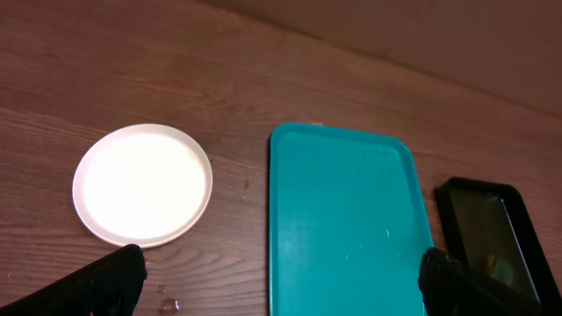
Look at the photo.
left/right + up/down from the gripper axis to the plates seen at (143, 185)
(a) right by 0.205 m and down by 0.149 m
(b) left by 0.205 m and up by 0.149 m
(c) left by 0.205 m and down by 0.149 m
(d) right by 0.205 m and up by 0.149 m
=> (c)
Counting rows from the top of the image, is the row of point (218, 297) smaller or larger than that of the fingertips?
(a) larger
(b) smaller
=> (a)
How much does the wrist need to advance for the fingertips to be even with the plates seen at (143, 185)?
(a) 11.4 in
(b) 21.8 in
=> (a)
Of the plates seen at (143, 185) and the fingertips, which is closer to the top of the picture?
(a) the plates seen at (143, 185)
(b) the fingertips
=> (a)
